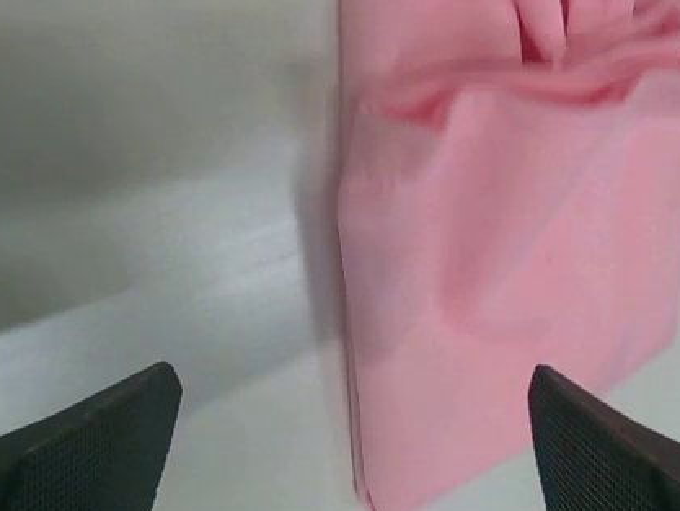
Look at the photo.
how far away is the surface at [571, 71] from the camera in this shot
[cm]
Around 21.1 cm.

How much distance separates the camera from the surface at [664, 235]? [cm]
Around 30.6 cm.

Camera-to-surface at [370, 462] range? [cm]
Around 24.0 cm.

which is nearer, the surface at [429, 394] or the surface at [382, 77]
The surface at [382, 77].

Is the surface at [36, 407] less than 34 cm from the camera? (Y/N)
Y.

